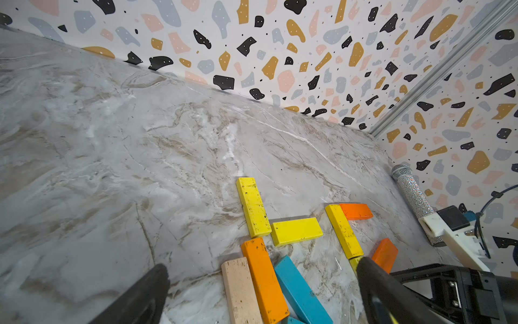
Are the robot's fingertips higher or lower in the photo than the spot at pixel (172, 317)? Higher.
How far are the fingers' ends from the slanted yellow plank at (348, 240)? About 27.8 cm.
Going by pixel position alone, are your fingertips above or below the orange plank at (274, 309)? Above.
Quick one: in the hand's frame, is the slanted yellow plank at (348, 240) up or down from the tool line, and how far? 15.7 cm down.
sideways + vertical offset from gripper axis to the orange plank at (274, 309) 2.0 cm right, 13.5 cm down.
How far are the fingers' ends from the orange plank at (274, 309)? About 14.6 cm.
